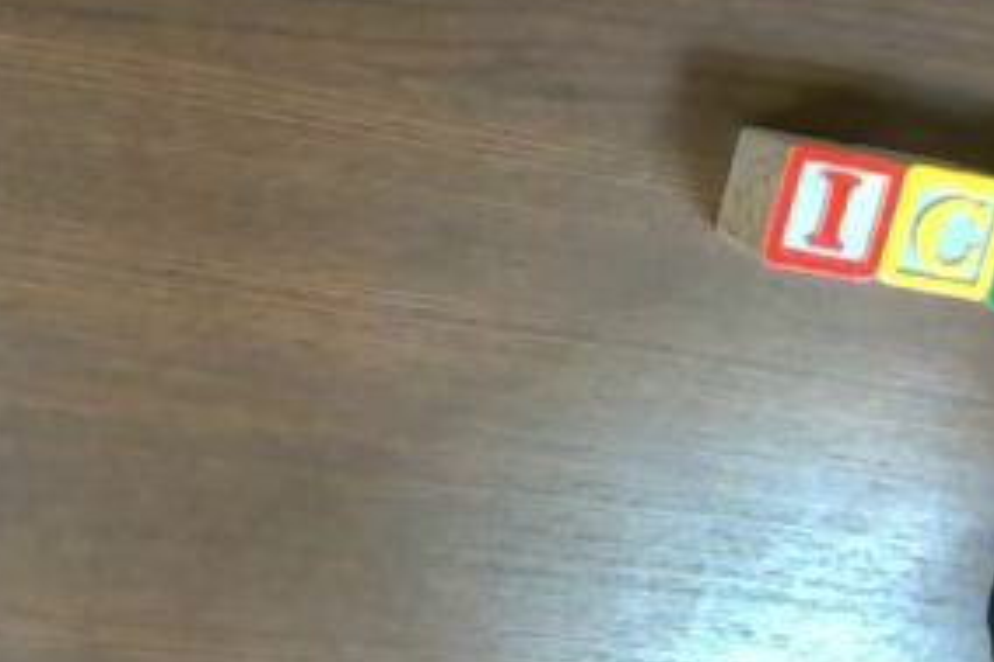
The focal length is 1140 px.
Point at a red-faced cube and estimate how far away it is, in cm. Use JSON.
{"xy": [841, 187], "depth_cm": 27.1}
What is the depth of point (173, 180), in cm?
28.7
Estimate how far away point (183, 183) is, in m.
0.288
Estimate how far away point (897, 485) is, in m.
0.321
